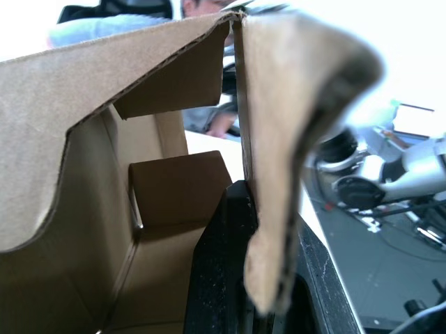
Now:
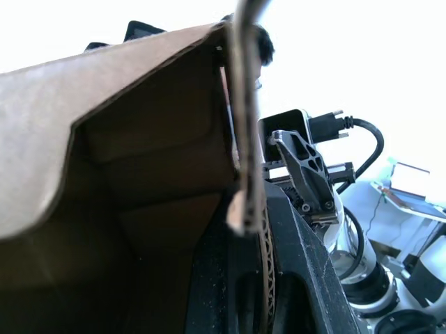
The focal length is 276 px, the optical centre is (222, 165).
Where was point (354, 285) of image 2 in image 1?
hidden
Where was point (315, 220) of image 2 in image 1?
hidden
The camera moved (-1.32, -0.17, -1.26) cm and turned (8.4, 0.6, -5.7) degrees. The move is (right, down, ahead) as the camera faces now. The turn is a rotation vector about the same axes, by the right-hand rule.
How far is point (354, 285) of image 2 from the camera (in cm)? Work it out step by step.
Match in image 1: hidden, so can't triangulate
Depth by eye ≈ 28.3 cm
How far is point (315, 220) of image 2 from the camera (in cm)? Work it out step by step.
Match in image 1: hidden, so can't triangulate
Depth by eye ≈ 17.6 cm
